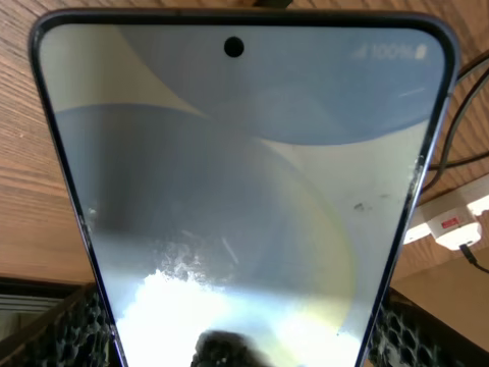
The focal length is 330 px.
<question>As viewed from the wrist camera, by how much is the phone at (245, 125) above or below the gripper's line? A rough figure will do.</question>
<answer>2 inches up</answer>
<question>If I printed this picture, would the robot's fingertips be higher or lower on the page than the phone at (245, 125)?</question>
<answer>lower</answer>
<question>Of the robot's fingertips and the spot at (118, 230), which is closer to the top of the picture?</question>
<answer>the spot at (118, 230)</answer>
